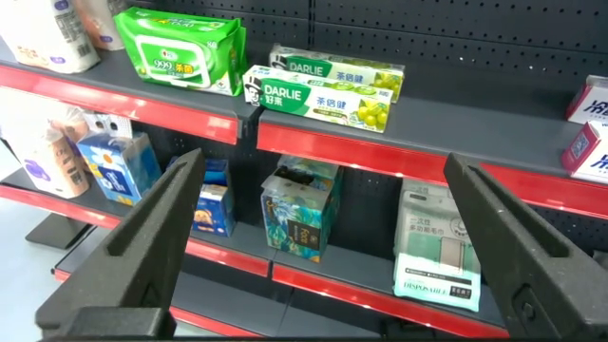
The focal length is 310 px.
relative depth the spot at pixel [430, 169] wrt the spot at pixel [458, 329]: -0.235 m.
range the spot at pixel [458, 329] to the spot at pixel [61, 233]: 1.449 m.
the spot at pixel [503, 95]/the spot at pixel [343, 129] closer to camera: The spot at pixel [343, 129].
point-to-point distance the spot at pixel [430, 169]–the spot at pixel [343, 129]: 0.128 m.
